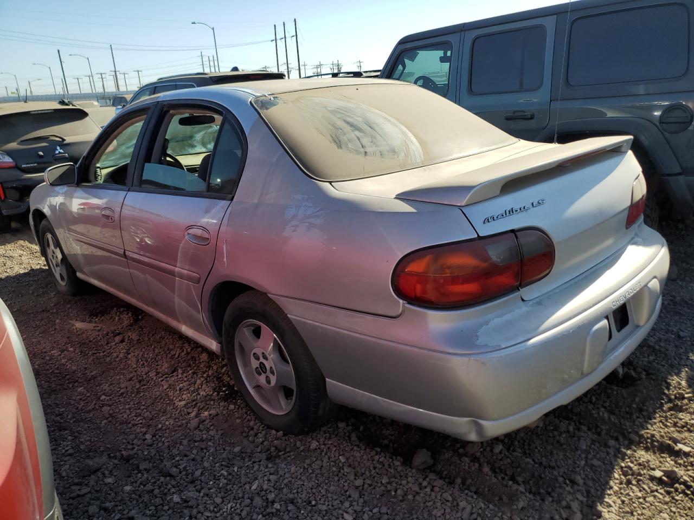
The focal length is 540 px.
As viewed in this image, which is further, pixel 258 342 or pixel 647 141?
pixel 647 141

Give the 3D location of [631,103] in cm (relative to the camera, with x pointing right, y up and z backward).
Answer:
(217, 120, -414)

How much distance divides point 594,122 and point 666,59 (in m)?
0.63

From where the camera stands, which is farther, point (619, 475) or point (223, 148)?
point (223, 148)

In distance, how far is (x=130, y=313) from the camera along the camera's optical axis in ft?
13.6

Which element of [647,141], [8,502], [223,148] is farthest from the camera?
[647,141]

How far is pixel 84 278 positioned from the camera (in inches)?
163

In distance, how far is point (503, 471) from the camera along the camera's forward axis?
2.22 metres

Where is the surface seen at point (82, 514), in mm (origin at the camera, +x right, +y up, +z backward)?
(-1051, -1015, -2154)

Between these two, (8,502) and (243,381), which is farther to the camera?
(243,381)

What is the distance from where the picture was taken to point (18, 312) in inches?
171

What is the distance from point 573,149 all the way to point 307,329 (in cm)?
132

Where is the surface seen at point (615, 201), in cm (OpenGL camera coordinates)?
(112, 24, -227)

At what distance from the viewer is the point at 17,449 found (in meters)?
1.35

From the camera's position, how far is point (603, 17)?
168 inches

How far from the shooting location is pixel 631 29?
4.14m

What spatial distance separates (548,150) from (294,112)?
1163mm

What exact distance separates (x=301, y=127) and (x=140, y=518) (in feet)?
5.73

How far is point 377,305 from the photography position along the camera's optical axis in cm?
190

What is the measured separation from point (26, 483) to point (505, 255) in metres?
1.52

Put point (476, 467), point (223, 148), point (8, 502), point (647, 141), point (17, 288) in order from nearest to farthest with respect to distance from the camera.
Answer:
point (8, 502), point (476, 467), point (223, 148), point (647, 141), point (17, 288)

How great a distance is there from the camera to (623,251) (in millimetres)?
2355

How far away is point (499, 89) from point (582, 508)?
389cm
